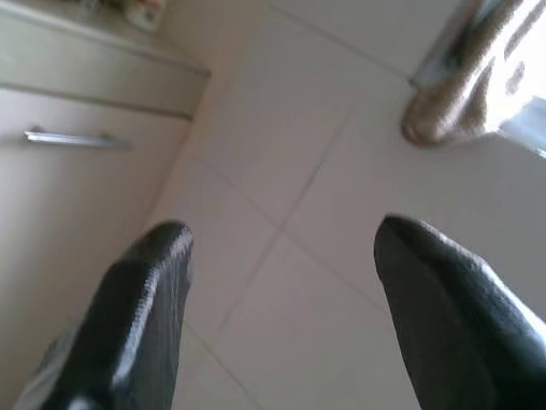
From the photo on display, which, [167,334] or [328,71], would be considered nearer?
[167,334]

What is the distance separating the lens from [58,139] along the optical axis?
0.48 m

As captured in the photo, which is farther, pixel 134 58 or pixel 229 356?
pixel 229 356

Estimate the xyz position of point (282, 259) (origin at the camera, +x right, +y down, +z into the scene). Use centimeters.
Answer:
(1.2, 7.4, 59.2)

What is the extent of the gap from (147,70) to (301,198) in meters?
0.26

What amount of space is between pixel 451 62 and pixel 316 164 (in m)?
0.19

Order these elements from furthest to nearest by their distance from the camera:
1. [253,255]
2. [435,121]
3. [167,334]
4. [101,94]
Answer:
1. [253,255]
2. [101,94]
3. [435,121]
4. [167,334]

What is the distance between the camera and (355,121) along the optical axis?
0.53 m

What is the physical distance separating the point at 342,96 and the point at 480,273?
493 mm

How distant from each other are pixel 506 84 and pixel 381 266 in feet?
1.49

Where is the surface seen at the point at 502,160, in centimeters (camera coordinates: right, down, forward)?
(23.3, -4.5, 45.7)

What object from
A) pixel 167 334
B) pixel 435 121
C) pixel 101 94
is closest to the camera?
pixel 167 334

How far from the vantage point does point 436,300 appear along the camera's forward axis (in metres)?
0.07

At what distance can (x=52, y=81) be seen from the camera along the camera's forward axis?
0.46 meters

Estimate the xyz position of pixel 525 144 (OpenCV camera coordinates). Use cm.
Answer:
(25.0, -6.0, 44.8)

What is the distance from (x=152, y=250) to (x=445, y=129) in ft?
1.39

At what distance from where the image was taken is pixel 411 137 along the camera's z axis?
0.46 metres

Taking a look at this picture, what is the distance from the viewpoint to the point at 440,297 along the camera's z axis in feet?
0.23

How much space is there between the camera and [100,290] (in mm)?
67

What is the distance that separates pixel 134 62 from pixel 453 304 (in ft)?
1.74

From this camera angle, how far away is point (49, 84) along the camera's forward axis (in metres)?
0.46

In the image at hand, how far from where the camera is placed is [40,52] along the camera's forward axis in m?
0.43
